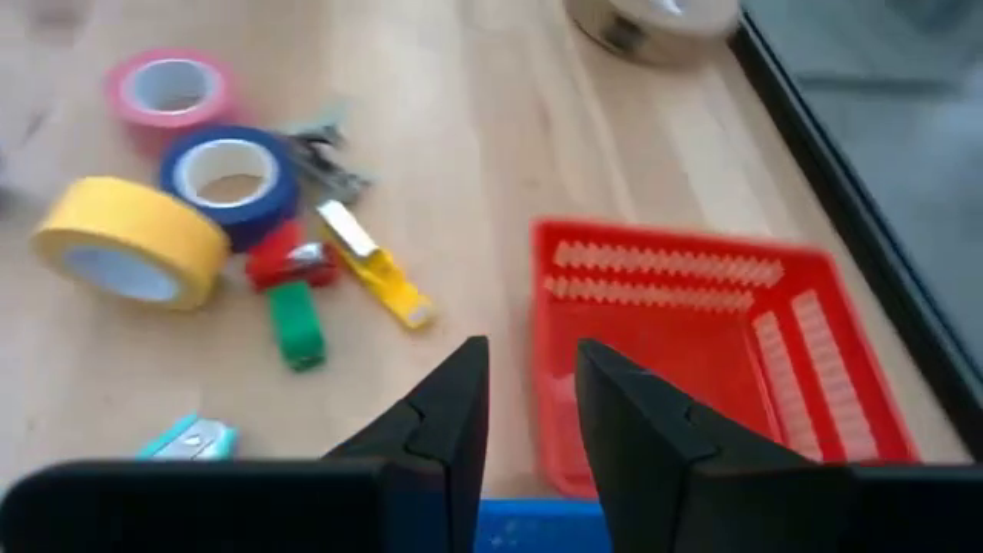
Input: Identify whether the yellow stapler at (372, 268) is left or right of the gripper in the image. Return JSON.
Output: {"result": "left"}
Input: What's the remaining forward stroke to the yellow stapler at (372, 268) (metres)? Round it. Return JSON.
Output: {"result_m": 0.13}
